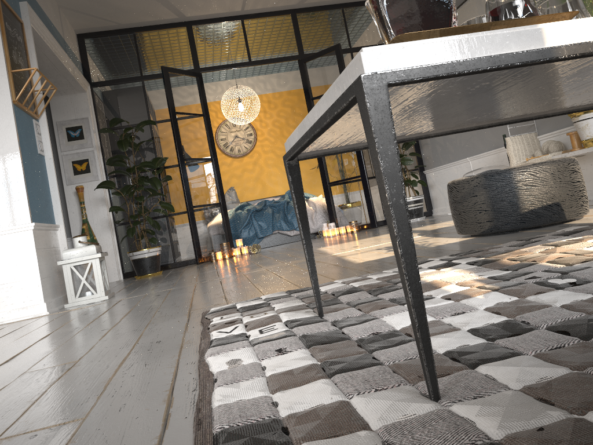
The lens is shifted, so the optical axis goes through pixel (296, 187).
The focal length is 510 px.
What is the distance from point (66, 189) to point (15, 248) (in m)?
2.73

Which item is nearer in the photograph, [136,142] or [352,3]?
[136,142]

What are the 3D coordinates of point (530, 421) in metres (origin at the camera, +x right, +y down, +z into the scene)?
(0.26, 0.26, 0.57)

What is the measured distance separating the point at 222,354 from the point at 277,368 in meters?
0.21

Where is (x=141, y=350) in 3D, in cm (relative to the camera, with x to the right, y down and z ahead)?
(-46, 48, 151)

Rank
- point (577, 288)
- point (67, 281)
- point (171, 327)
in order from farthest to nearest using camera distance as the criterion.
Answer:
point (67, 281)
point (171, 327)
point (577, 288)

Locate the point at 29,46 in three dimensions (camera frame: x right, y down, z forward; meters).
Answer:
(-2.07, -1.09, 3.96)

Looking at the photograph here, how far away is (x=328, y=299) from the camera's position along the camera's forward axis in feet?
5.28

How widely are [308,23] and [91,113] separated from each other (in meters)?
2.96

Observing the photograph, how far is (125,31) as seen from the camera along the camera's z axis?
6.29 m

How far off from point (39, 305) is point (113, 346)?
75.7 inches

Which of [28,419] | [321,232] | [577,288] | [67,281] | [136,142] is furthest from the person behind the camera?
[321,232]

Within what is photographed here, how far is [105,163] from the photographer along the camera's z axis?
610 cm

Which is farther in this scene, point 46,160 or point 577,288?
point 46,160

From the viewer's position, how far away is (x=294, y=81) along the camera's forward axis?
9.38 m

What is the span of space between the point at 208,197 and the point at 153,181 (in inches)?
26.9

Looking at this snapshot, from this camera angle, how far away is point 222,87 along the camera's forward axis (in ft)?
30.0

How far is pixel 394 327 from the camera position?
3.69ft

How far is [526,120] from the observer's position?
1.54 meters

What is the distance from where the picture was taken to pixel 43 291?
331 cm

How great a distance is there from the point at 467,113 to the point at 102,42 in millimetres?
5968

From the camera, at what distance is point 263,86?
9272 mm
